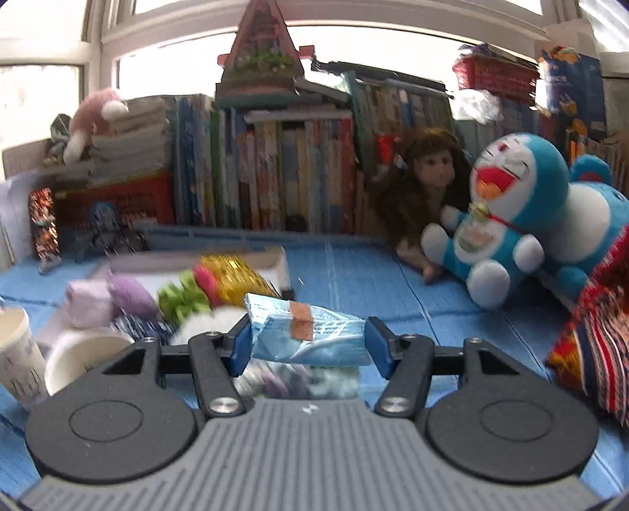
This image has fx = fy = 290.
Seen from the camera, point [301, 277] lies further off than point [425, 328] by about 11.0 centimetres.
The camera sees point [232, 217] at a depth of 59.6 centimetres.
From where the picture was taken, point [527, 204] is about 28.0 centimetres away.
The z-distance from the camera to point [480, 129] is 48.0 centimetres.
Point [420, 221] is at a depth of 45.2 centimetres.
